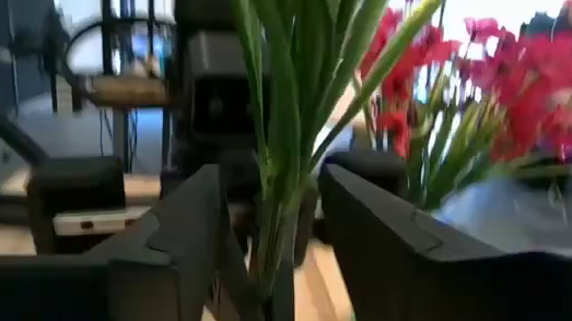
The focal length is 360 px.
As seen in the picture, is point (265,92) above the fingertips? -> Yes.
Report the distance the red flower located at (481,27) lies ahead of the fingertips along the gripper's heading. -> 174 mm ahead.
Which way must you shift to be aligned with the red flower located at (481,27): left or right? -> Right!
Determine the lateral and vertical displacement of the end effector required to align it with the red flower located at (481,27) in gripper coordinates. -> It's 164 mm to the right and 29 mm up in the gripper's frame.
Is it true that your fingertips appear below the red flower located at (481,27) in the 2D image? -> Yes.
